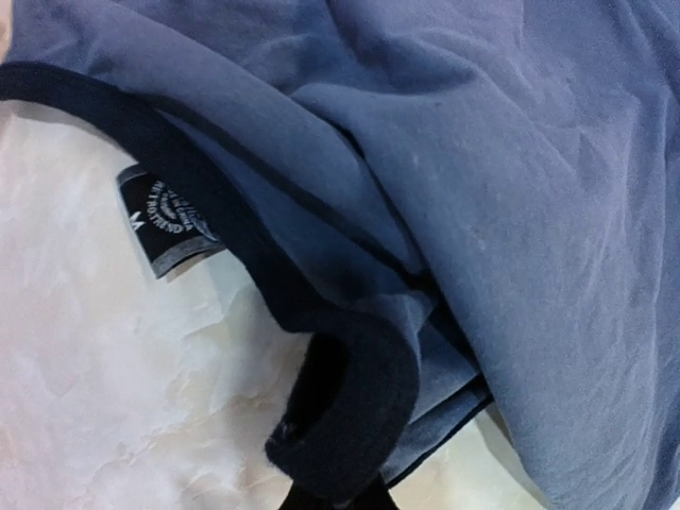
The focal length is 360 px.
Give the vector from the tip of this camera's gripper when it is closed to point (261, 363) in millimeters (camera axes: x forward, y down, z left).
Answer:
(21, -15, 25)

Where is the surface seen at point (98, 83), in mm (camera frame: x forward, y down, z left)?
(101, -60, 86)

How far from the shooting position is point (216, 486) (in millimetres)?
110

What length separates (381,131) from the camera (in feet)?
0.293

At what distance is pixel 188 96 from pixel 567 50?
16.0 centimetres

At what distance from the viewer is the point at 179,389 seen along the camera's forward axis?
0.111 meters

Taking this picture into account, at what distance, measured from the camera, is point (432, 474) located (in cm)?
11.6

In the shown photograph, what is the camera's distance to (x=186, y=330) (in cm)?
11.2

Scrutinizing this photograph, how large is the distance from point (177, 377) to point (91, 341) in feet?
0.121

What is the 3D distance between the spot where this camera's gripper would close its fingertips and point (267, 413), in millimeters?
32

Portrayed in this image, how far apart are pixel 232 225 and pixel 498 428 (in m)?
0.121

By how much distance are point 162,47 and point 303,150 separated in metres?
0.060

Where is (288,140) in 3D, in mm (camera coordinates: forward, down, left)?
(92, -29, 13)

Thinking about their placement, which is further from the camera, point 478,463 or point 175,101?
point 478,463

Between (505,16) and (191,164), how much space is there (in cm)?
13.5

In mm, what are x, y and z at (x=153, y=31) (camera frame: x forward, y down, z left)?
(93, -71, 60)

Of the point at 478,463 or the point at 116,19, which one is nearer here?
the point at 116,19

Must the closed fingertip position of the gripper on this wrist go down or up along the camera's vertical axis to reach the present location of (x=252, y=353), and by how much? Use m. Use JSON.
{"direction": "up", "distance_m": 0.019}

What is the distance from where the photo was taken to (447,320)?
112 millimetres

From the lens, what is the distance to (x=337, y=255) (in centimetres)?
10.2

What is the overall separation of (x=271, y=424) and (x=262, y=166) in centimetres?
8.4

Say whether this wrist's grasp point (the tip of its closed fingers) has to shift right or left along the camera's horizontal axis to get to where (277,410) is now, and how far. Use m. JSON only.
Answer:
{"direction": "left", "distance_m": 0.020}

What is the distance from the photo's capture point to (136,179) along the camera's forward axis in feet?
0.345

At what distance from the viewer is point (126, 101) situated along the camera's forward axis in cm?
10.1
